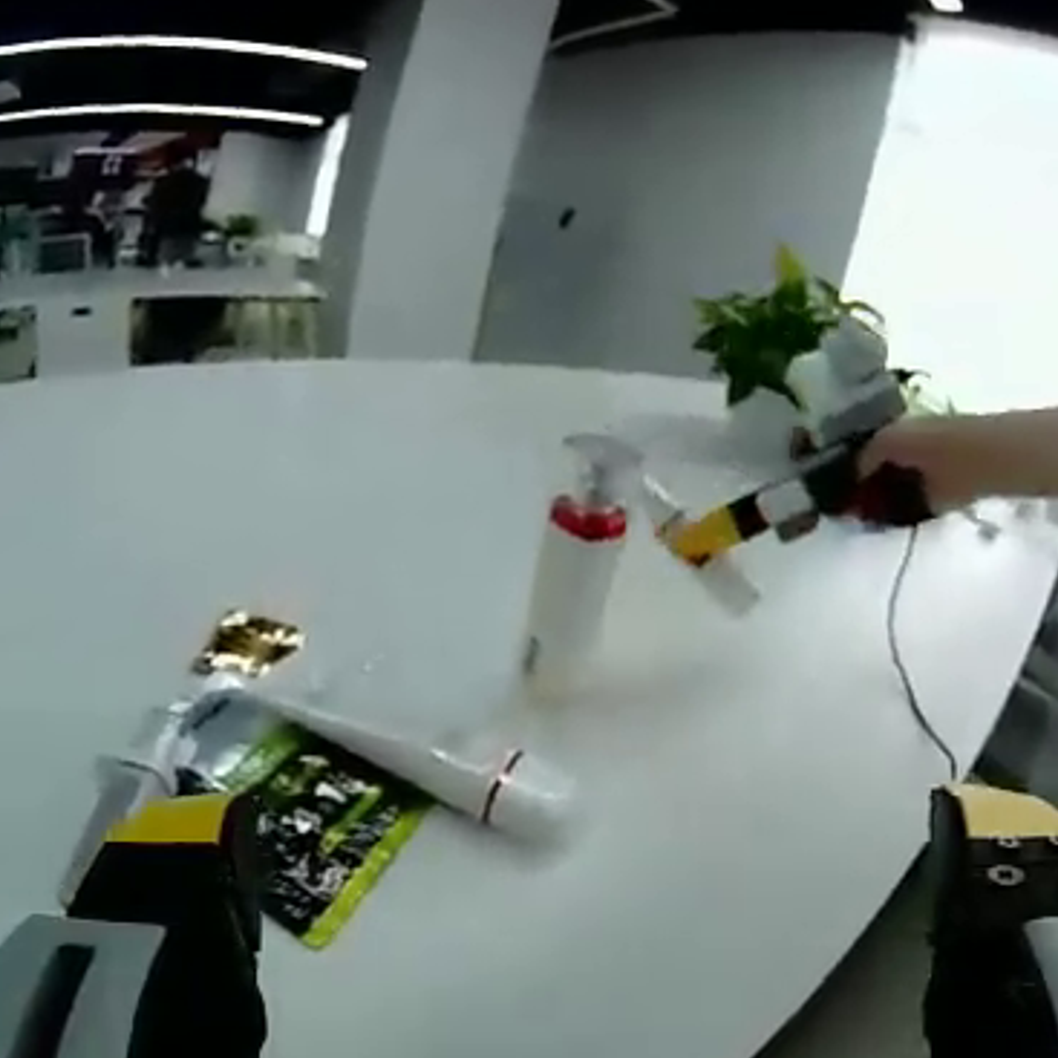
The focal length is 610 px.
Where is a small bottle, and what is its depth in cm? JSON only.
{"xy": [583, 540], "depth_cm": 33.3}
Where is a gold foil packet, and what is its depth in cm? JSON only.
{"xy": [249, 641], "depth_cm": 35.6}
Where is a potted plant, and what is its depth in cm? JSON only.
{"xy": [756, 332], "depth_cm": 101.9}
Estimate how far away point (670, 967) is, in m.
0.225
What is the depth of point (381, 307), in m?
2.597
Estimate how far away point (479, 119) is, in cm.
233.7
